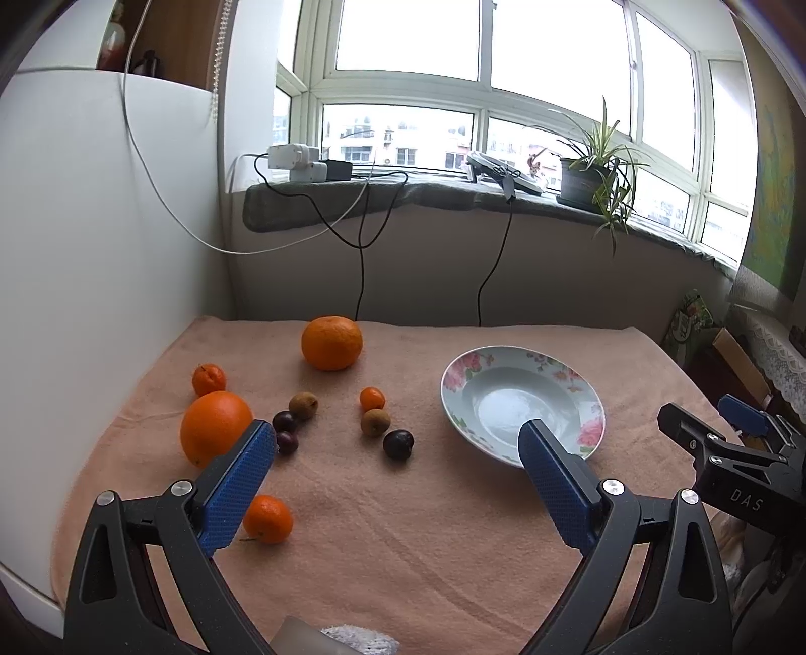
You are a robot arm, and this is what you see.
[request] Depth reading at the large orange @ (331, 339)?
[reply] about 13.1 in
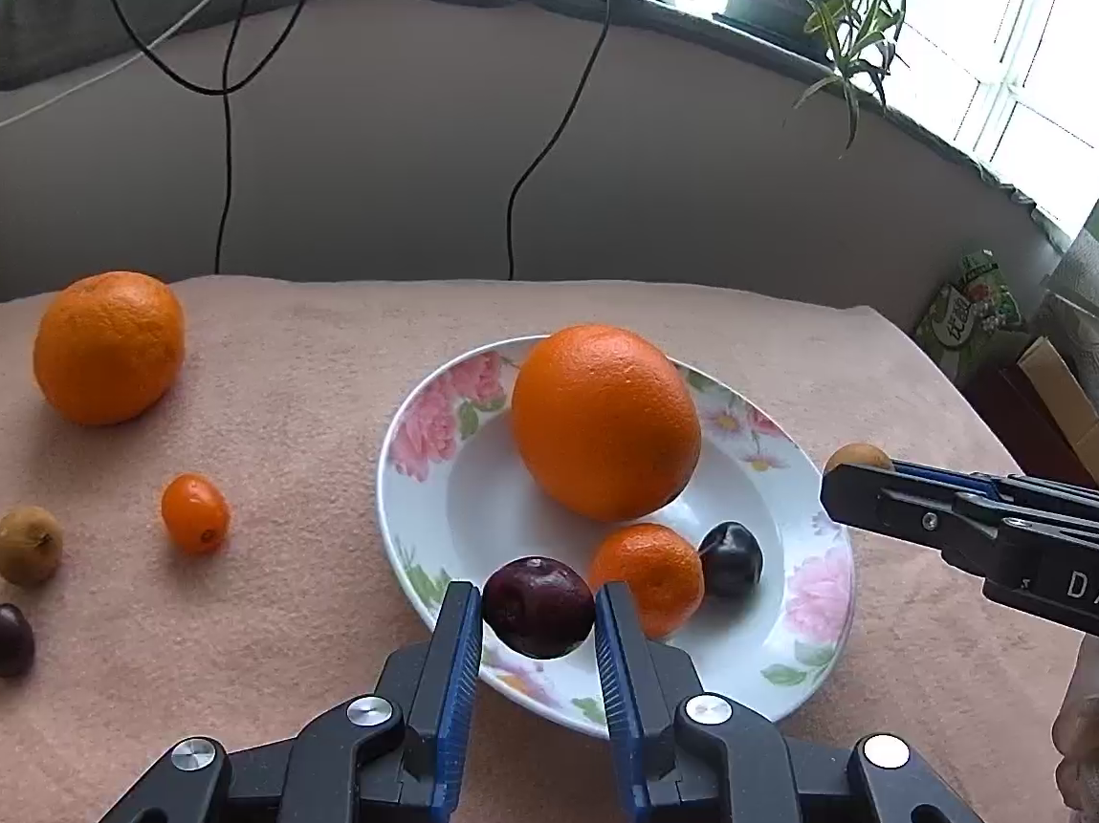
[request] Depth reading at the small orange fruit @ (653, 561)?
[reply] about 6.9 in
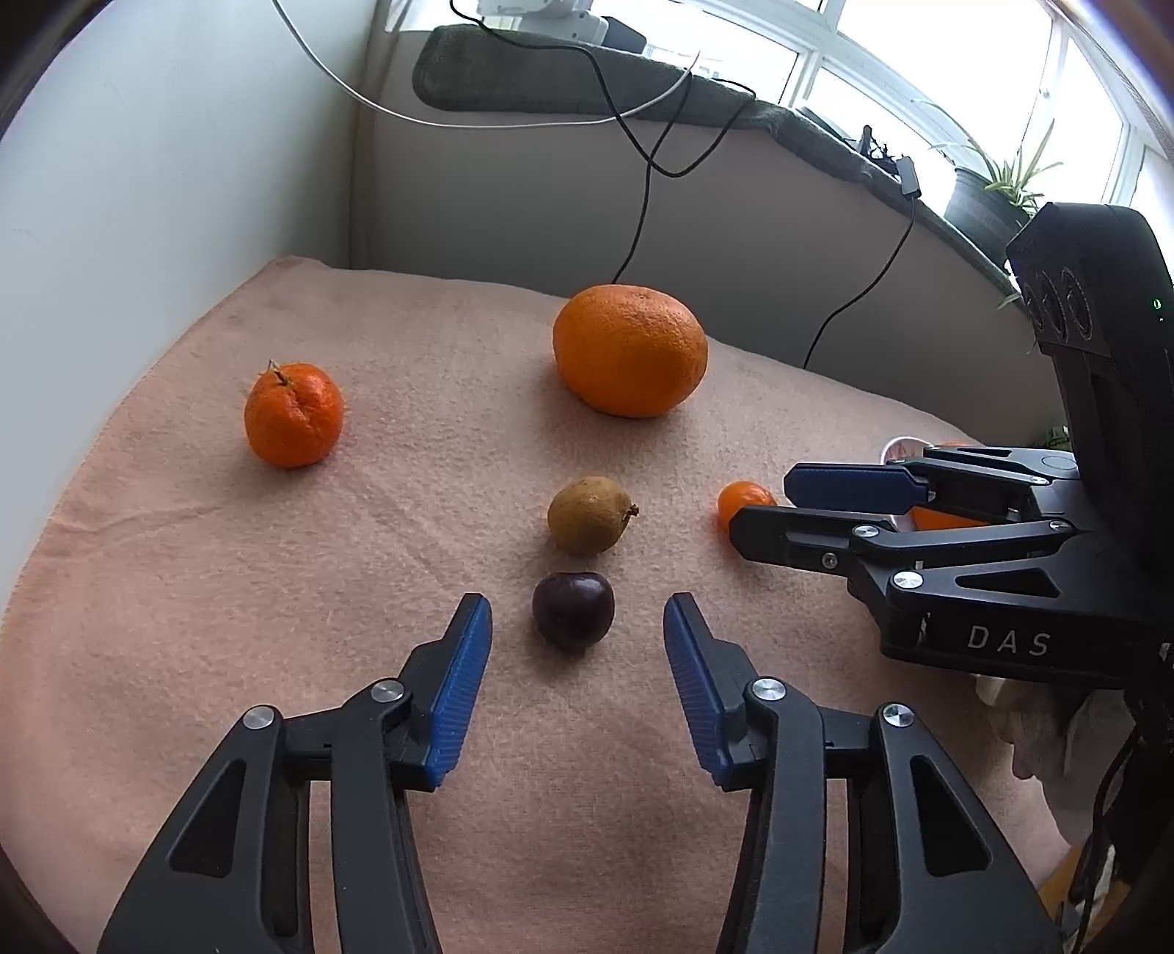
[request] Depth reading at the dark cherry?
[reply] about 5.0 in
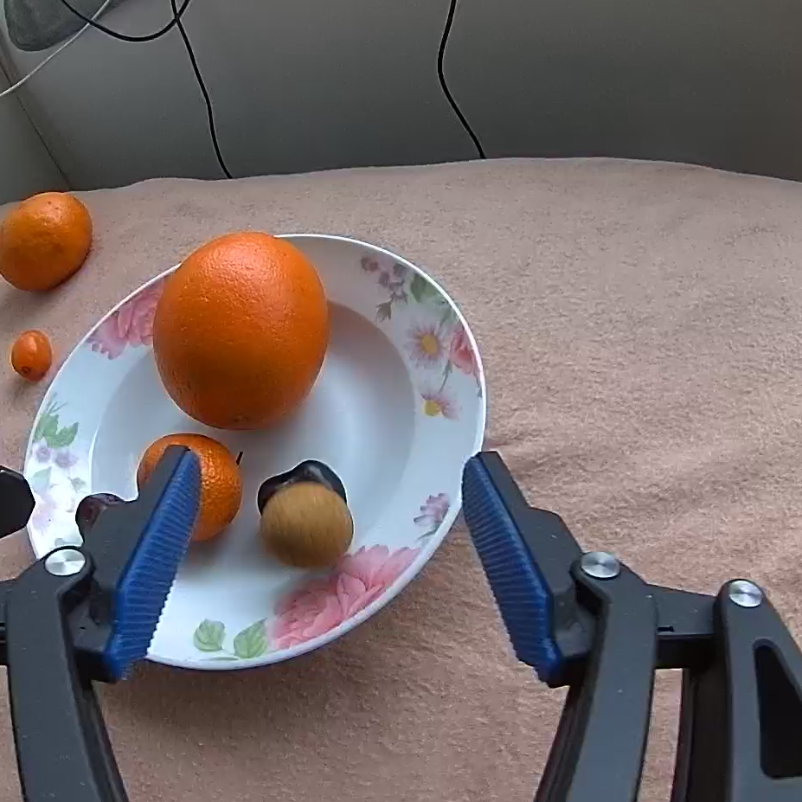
[request] Depth reading at the flowered plate?
[reply] about 7.3 in
